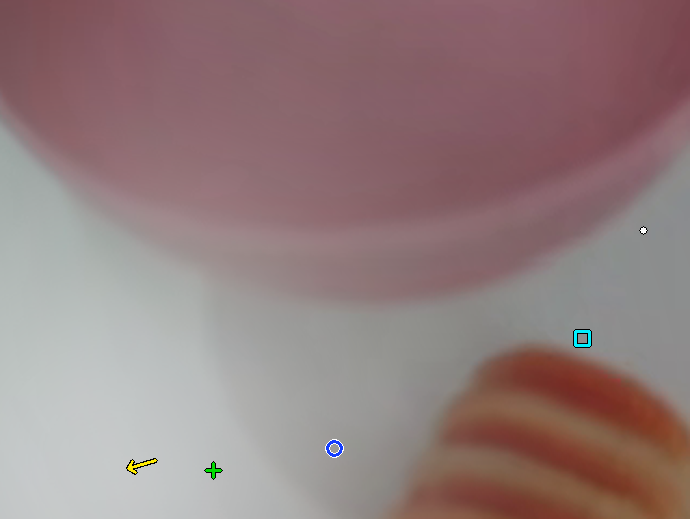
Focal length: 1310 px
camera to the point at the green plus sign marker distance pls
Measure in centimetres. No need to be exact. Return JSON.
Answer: {"estimate_cm": 31}
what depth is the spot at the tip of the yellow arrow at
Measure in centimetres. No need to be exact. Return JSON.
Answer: {"estimate_cm": 31}
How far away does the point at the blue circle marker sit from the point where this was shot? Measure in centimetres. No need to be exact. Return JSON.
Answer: {"estimate_cm": 32}
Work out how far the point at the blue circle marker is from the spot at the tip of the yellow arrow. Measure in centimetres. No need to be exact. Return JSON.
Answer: {"estimate_cm": 5}
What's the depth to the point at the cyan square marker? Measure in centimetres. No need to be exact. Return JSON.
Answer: {"estimate_cm": 34}
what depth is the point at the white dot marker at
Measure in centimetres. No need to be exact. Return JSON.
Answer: {"estimate_cm": 37}
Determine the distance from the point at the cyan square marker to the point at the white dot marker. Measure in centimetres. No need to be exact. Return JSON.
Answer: {"estimate_cm": 4}
